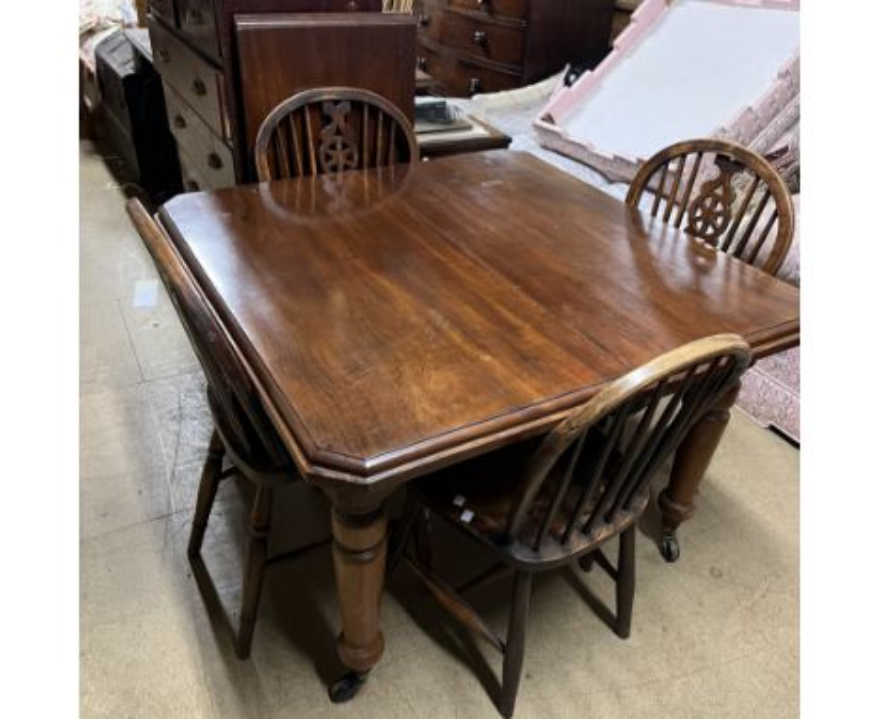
Of the dark wood leaning panel near <324, 59> and the chair backrest near <213, 352>, the more distant from the viewpoint is the dark wood leaning panel.
Out of the spot at pixel <778, 17> and the mahogany dining table, the one further from the camera is the spot at pixel <778, 17>.
The camera depth at the chair seat near <496, 499> is 1.94 m.
The mahogany dining table near <452, 326> and the dark wood leaning panel near <324, 59> sit about 1.12 m from each other.
The distance separating the chair backrest near <213, 352> and the chair seat near <496, 499> is roughly 0.66 m.
Between the spot at pixel <663, 23> and the spot at pixel <415, 607>, the one more in the foreground is the spot at pixel <415, 607>.
